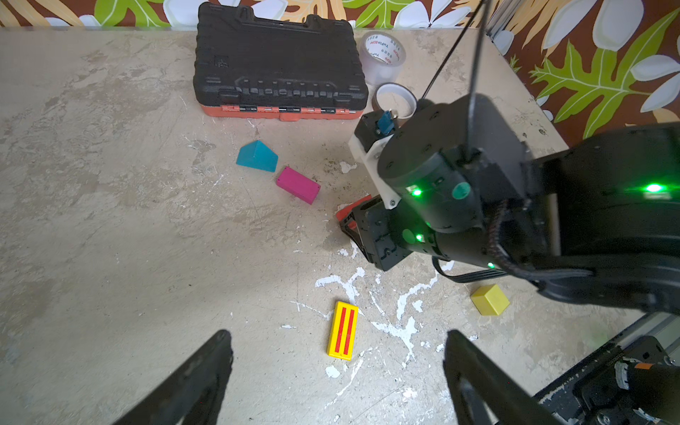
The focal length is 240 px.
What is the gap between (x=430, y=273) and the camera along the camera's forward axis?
35.8cm

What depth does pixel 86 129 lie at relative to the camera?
0.332 metres

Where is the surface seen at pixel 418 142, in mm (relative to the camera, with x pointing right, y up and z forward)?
(48, 37, 142)

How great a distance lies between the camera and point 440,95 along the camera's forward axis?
523 mm

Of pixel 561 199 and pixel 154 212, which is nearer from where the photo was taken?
pixel 561 199

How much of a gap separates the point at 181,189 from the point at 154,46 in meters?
0.272

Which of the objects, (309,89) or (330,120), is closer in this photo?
(309,89)

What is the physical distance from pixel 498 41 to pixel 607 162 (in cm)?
80.5

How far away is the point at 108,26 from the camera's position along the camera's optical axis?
1.407 feet

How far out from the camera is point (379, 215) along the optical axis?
24.0 centimetres

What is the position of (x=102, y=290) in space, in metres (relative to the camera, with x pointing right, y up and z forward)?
(-0.265, -0.085, 0.268)

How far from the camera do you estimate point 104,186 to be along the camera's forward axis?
12.17 inches

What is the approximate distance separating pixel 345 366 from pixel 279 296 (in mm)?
112

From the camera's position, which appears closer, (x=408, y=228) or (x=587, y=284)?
(x=587, y=284)

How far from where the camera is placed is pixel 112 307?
0.264m

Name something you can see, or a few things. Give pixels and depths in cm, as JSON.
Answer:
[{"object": "teal wedge", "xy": [257, 156], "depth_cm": 34.5}, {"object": "yellow-green cube", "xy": [489, 299], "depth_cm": 33.1}, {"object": "striped yellow brick", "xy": [343, 330], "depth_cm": 29.1}, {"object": "black tool case", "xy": [279, 59], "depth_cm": 37.9}]

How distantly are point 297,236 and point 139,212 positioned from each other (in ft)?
0.665

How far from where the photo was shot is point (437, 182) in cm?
13.2
